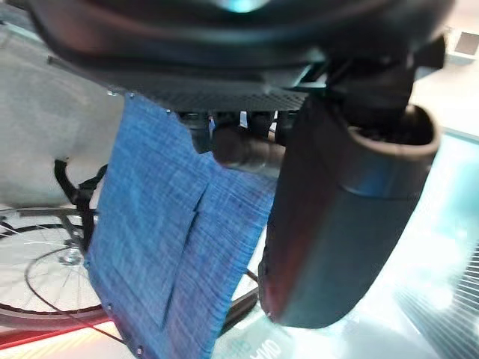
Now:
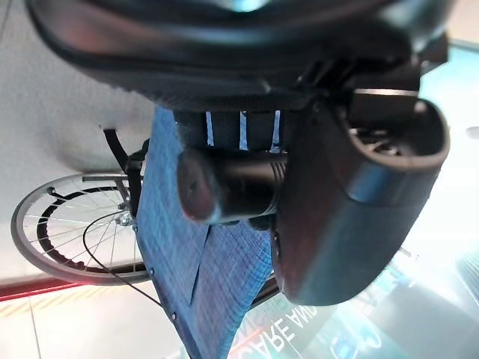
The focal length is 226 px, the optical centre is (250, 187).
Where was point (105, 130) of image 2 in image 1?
[55, 160]
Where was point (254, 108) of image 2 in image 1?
on the gripper
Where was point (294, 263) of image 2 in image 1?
on the gripper
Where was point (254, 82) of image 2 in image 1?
on the gripper
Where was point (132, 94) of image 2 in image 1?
[85, 126]
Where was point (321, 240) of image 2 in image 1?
on the gripper
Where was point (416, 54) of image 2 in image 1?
on the gripper
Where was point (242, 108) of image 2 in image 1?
on the gripper
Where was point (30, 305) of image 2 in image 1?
out of view
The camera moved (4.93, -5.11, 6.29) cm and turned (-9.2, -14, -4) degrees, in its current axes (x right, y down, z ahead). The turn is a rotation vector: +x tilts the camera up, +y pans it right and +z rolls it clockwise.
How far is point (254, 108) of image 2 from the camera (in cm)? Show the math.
Match in image 1: it moves with the camera, so can't triangulate
Depth by eye ≈ 7.3 cm
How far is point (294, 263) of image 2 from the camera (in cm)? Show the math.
Match in image 1: it moves with the camera, so can't triangulate
Depth by eye ≈ 7.5 cm
